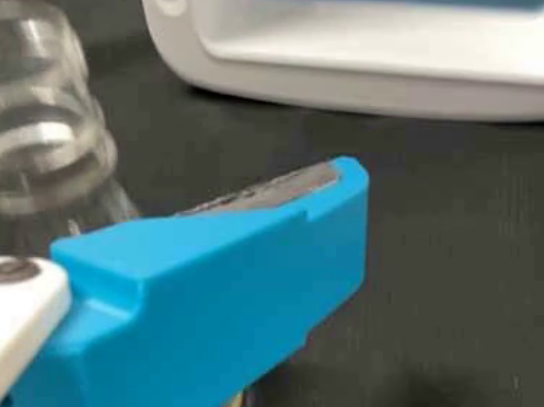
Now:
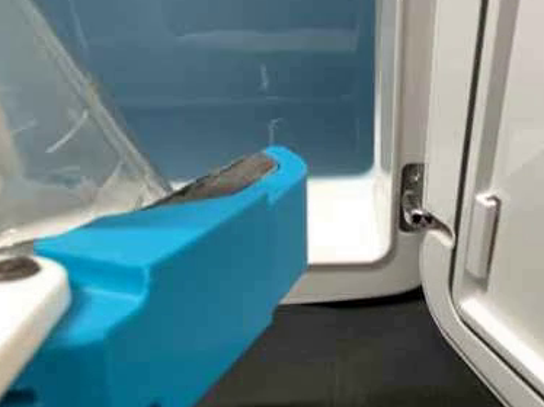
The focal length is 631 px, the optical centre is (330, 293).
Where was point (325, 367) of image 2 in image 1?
[494, 166]
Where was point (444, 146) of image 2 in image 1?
out of view
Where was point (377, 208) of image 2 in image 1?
out of view
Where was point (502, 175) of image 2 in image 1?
out of view
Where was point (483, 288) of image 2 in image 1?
out of view
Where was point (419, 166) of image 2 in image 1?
out of view
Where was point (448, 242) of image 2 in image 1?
out of view
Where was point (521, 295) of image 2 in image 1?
out of view
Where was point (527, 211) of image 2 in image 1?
out of view
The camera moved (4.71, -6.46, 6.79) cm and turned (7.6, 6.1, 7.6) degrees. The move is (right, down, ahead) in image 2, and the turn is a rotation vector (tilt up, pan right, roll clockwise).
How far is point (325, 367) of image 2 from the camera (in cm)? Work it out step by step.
Match in image 1: (494, 166)
Lens distortion: small
Corrected for the turn = (494, 166) rotated by (-7.6, -6.1, -7.6) degrees = (410, 238)
Shift in y = 238 - 367 = -129 px
Pixels from centre = 238 - 293 = -55 px
Depth = (focal length · move down - pixels from centre · move ahead) / shift = (631 · (-6.46) - (-55) · 6.79) / (-129) = (-4076.26 - (-373.45)) / (-129) = -3702.81 / (-129) = 28.7 cm
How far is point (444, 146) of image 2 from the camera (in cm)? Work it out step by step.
Match in image 1: out of view, so can't triangulate
Depth ≈ 25.0 cm
